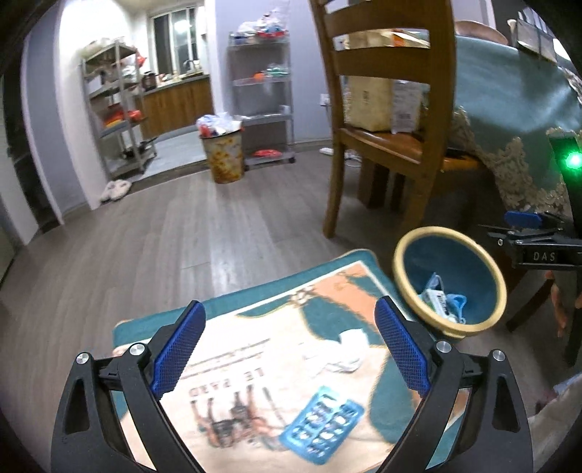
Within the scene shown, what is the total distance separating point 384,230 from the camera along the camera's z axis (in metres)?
0.844

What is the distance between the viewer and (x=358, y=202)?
1.003 metres

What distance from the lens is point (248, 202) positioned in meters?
1.050

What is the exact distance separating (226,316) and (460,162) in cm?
55.3

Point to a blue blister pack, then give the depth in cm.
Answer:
(322, 426), 19.6 cm

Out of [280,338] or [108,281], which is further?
[108,281]

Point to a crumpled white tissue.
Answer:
[342, 351]

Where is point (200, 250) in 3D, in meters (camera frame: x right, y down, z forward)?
(-0.345, 0.038, 0.801)

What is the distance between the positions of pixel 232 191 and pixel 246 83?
636mm

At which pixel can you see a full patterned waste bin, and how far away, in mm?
(222, 153), 1089 mm

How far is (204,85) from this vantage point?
228.7 cm

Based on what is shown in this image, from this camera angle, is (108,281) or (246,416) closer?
(246,416)

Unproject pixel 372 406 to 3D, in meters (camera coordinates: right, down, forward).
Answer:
(0.104, 0.215, 0.216)

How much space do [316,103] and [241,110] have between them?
1.823 feet

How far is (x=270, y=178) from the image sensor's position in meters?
1.229

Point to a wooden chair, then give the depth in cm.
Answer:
(386, 91), 40.2 cm

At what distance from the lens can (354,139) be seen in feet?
1.698

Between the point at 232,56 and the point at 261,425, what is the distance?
1.525 meters

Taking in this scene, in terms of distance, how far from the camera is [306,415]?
210 millimetres

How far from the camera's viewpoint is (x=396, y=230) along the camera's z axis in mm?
839

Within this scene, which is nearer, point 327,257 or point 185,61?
point 327,257
